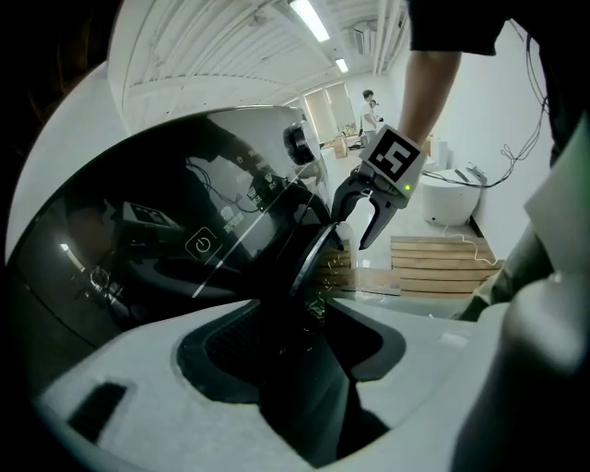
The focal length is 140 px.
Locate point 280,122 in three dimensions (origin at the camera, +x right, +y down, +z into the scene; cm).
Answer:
(-1.9, -13.9, 14.6)

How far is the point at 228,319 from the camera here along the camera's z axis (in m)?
0.062

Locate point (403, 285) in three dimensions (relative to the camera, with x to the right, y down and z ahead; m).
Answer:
(0.744, 0.366, 0.787)

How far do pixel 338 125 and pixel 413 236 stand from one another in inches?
194.96

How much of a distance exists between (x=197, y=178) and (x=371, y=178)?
0.225 metres

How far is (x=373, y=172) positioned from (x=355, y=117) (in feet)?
17.392

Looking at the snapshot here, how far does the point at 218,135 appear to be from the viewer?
78 millimetres

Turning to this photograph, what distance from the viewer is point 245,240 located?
9.9 cm

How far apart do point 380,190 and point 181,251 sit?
0.838 feet

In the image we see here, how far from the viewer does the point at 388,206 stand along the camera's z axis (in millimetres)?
205

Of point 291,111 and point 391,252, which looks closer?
point 291,111

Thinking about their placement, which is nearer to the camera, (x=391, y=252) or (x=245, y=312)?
(x=245, y=312)

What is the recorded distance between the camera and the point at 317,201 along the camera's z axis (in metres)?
0.219

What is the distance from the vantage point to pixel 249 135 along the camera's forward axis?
103 millimetres

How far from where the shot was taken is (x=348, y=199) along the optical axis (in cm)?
24.8

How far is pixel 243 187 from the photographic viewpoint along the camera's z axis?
98 millimetres

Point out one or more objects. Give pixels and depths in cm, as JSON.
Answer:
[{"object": "power symbol", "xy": [201, 245], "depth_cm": 7.1}]

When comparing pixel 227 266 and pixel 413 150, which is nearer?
pixel 227 266
